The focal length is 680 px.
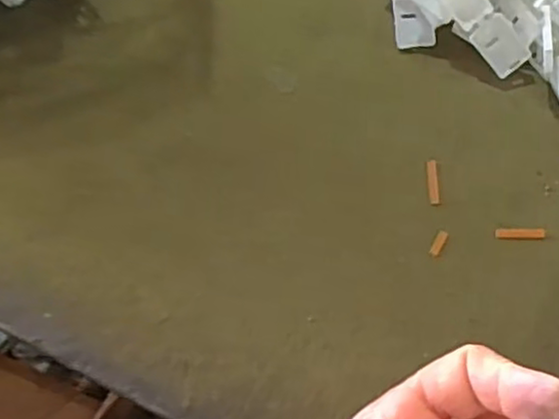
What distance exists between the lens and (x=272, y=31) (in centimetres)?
35.7

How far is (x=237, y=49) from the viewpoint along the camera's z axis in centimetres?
35.6

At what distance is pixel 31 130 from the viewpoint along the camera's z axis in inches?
13.71

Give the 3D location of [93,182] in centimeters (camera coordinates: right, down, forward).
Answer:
(-8.1, -1.3, 33.6)

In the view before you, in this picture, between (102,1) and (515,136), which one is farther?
(102,1)

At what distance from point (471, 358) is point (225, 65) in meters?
0.200

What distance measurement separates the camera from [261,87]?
346 mm

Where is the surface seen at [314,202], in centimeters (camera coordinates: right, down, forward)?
(1.7, -0.3, 31.8)

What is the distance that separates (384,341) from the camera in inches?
11.35

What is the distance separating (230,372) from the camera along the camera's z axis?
29.7 cm

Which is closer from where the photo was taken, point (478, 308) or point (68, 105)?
point (478, 308)

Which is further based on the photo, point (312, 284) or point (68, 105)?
point (68, 105)

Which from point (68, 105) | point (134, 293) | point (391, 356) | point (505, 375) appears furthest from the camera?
point (68, 105)

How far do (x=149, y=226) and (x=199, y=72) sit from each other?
3.24 inches

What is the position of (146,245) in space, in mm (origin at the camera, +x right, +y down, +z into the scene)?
(-56, 15, 324)

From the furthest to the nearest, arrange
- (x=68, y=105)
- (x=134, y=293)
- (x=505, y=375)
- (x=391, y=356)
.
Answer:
(x=68, y=105) → (x=134, y=293) → (x=391, y=356) → (x=505, y=375)

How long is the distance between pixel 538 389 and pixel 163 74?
0.240m

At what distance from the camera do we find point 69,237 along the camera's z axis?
0.326m

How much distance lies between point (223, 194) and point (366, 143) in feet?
0.232

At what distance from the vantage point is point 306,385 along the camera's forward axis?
0.945 ft

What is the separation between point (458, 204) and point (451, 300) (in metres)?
0.045

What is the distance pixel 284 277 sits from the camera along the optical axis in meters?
0.307

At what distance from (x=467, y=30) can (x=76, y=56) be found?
192mm
